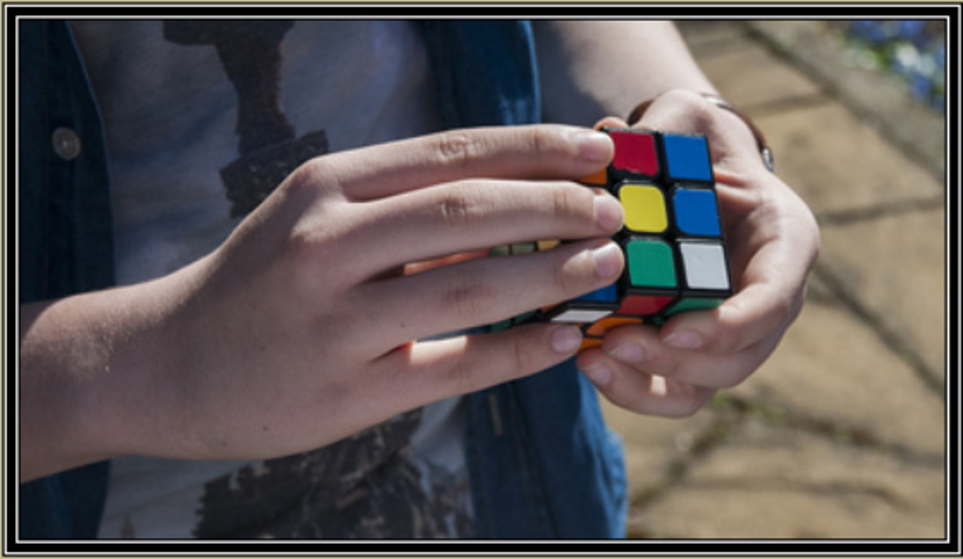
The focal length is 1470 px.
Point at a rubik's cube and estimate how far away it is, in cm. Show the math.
Location: (652, 238)
Edges: (597, 344), (697, 136)
Span in the image = sqrt((697 - 597)^2 + (344 - 136)^2) = 231 px
Real span ≈ 7.5 cm
Distance from the camera = focal length * real span / span in the image = 1470 * 7.5 / 231 = 47.7 cm
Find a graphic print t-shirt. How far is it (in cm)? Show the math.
Location: (202, 196)
Edges: (222, 26), (310, 537)
Span in the image = sqrt((310 - 222)^2 + (537 - 26)^2) = 519 px
Real span ≈ 17.7 cm
Distance from the camera = focal length * real span / span in the image = 1470 * 17.7 / 519 = 50.1 cm
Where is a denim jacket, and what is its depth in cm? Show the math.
Location: (508, 423)
Edges: (23, 145), (621, 449)
Span in the image = sqrt((621 - 23)^2 + (449 - 145)^2) = 671 px
Real span ≈ 24.4 cm
Distance from the camera = focal length * real span / span in the image = 1470 * 24.4 / 671 = 53.5 cm
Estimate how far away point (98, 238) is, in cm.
48.0
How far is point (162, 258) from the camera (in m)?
0.488
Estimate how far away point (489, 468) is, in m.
0.553
